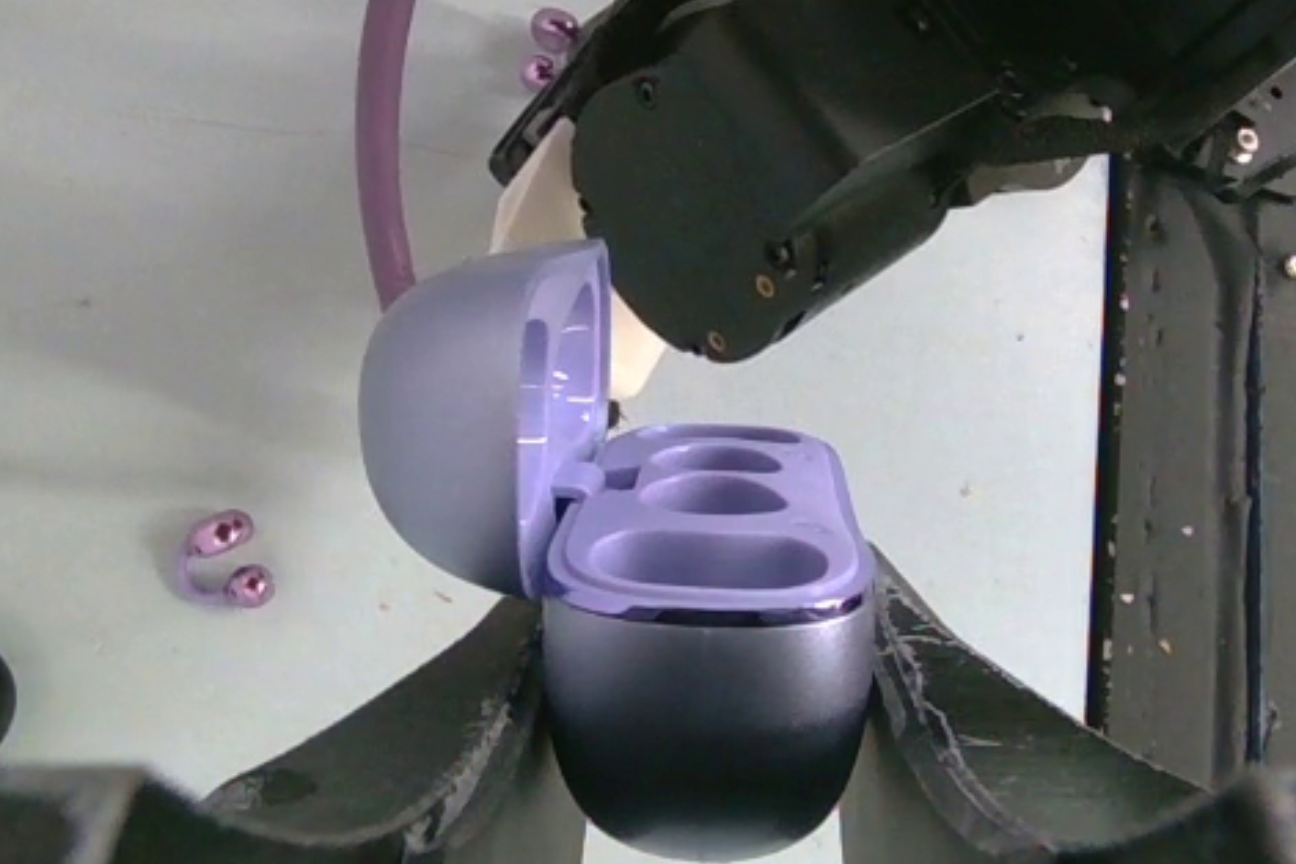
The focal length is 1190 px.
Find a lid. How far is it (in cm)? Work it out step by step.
Pixel: (488, 386)
Opposite edges: (484, 257), (484, 587)
Span in the image = 587 - 257 = 330 px
Physical span ≈ 2.7 cm
Depth = focal length × physical span / span in the image = 1190 × 2.7 / 330 = 9.7 cm
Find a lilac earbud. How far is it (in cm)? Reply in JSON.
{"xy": [218, 532], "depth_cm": 34.0}
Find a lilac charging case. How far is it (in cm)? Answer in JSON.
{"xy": [672, 532], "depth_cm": 10.2}
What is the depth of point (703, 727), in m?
0.091
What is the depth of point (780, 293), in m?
0.208
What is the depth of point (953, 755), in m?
0.081
